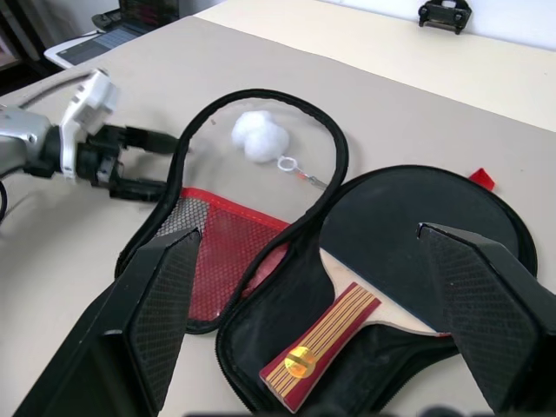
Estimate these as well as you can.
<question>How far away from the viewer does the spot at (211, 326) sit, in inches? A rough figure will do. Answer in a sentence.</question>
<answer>That's 10 inches.</answer>
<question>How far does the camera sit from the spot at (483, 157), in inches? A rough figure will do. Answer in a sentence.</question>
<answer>That's 15 inches.</answer>
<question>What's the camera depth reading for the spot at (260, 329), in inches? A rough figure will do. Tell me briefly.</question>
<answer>Roughly 10 inches from the viewpoint.</answer>
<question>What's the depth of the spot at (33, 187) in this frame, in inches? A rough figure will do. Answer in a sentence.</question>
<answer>The camera is 16 inches from the spot at (33, 187).</answer>
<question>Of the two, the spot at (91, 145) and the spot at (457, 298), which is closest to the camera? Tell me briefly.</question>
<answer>The spot at (457, 298).</answer>
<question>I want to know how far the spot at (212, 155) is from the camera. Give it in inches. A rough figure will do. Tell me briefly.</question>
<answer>Looks like 16 inches.</answer>
